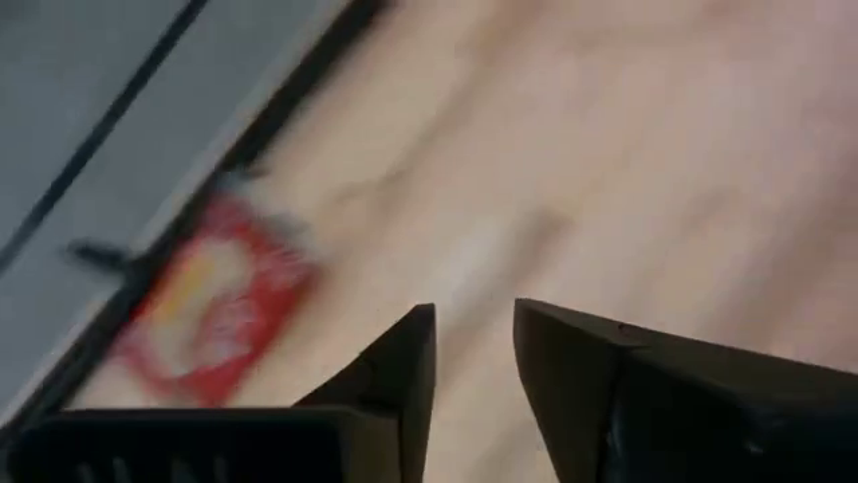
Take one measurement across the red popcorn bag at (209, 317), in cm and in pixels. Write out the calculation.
True size ≈ 16.2 cm
Edge pixels: (160, 391), (278, 217)
Apparent size = √((278 − 160)² + (391 − 217)²) = 210 px
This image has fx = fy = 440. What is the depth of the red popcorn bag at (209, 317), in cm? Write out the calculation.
Distance from the camera = focal length × true size ÷ apparent size = 440 × 16.2 ÷ 210 = 33.9 cm
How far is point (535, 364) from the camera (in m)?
0.080
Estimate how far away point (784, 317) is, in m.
0.262
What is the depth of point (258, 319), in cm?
32.1
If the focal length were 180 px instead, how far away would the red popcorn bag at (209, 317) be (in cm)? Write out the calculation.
Distance from the camera = focal length × true size ÷ apparent size = 180 × 16.2 ÷ 210 = 13.9 cm
